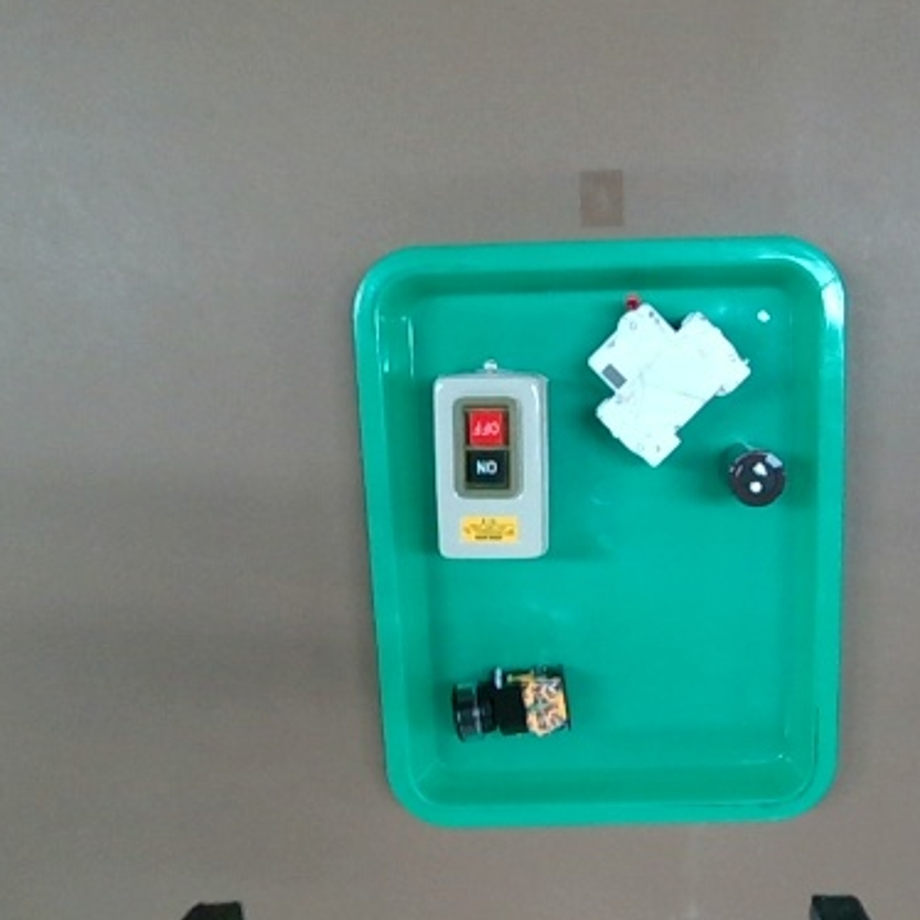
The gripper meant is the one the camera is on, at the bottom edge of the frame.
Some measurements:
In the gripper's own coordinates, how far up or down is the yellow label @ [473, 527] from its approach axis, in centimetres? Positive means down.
-5

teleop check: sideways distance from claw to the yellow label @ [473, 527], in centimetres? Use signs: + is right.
-5

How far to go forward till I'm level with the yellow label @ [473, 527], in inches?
14

